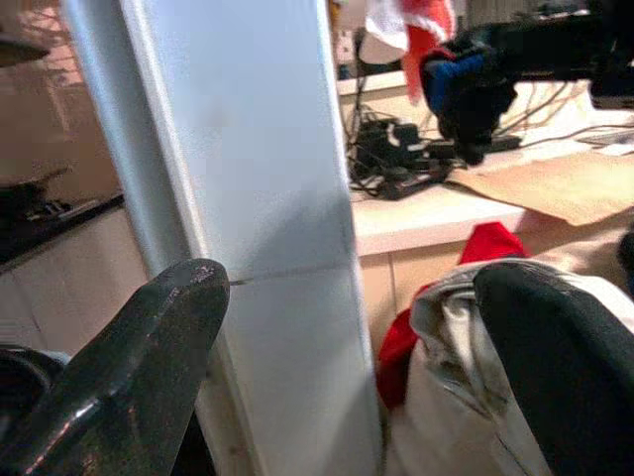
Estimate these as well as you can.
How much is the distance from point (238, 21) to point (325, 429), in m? approx. 0.398 m
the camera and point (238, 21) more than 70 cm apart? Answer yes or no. no
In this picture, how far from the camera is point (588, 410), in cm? approx. 6.5 cm
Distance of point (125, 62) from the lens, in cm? approx. 29.8 cm
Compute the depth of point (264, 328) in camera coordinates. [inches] approx. 15.2 in
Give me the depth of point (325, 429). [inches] approx. 17.1 in
